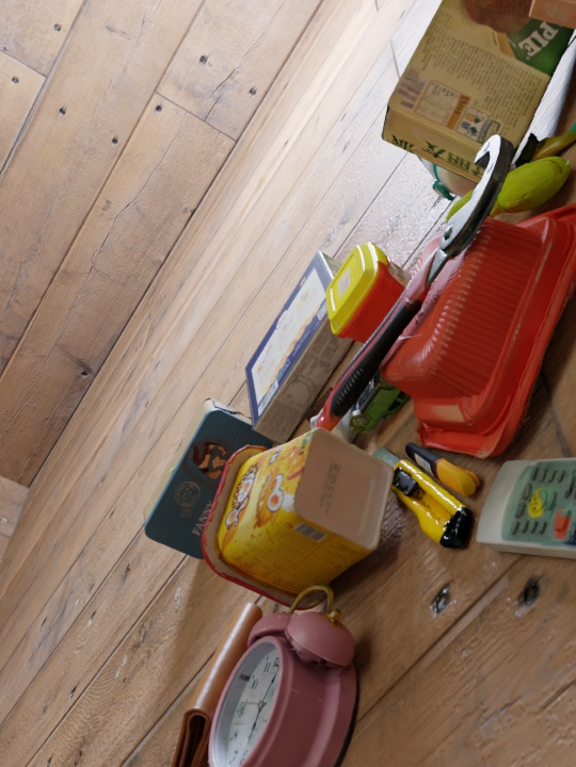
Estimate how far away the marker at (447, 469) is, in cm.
70.7
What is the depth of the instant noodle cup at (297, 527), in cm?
75.4
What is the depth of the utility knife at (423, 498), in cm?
73.1
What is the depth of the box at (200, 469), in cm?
112.6
